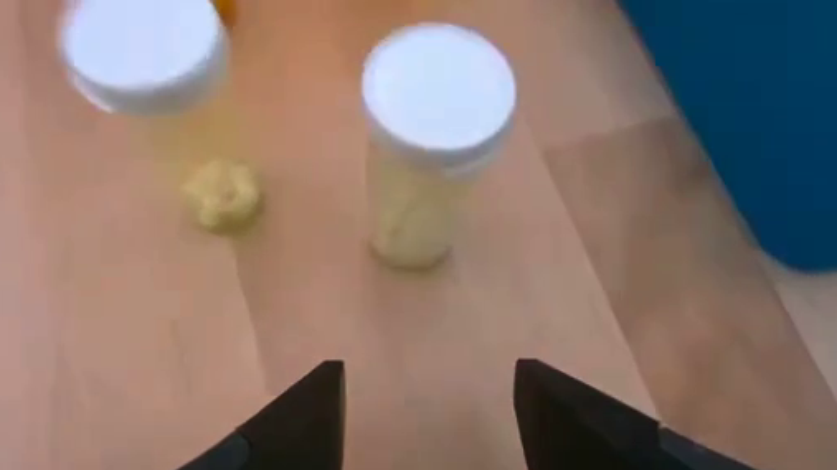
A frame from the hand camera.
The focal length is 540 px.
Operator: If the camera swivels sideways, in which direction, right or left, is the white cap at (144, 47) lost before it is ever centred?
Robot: right
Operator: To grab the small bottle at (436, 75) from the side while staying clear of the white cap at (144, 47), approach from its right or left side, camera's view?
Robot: right
